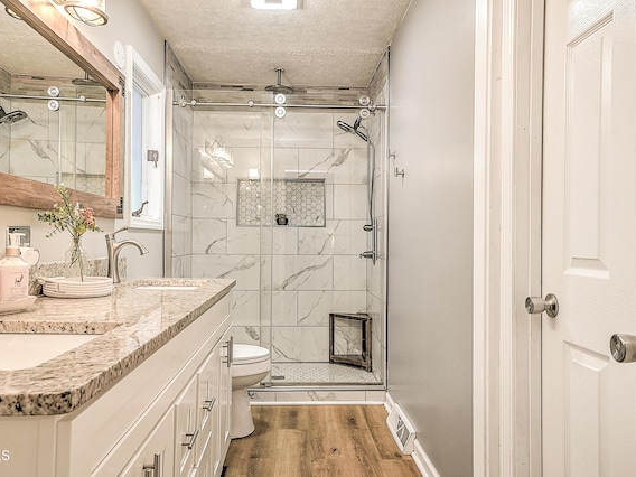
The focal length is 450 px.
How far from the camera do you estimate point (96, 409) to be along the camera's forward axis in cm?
67

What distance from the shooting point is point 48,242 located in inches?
64.9

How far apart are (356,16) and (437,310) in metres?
1.79

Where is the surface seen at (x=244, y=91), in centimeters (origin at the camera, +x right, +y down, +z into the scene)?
(-61, -122, 369)

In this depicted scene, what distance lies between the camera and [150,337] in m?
0.91

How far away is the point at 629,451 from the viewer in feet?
3.11

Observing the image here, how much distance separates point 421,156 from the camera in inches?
88.5

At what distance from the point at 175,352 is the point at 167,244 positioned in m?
2.09

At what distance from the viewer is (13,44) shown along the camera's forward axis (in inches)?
54.9

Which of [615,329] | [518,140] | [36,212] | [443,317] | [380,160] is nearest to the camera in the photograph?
[615,329]

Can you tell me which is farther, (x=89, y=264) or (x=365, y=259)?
(x=365, y=259)

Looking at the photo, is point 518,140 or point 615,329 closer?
point 615,329

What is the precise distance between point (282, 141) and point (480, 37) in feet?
7.20

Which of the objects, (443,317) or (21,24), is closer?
(21,24)

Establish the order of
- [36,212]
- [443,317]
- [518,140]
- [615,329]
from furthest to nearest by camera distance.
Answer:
[443,317] > [36,212] > [518,140] > [615,329]

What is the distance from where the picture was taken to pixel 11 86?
1358 millimetres

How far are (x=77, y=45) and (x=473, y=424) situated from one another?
2018 millimetres

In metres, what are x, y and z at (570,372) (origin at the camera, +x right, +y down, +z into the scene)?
(0.65, 0.35, 1.17)

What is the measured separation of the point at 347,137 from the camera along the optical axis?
142 inches

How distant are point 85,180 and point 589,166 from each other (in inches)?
71.4

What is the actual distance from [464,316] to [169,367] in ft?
3.44

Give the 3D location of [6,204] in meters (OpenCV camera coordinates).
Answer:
(-0.95, -0.10, 1.35)

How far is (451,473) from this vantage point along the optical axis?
1.74 meters
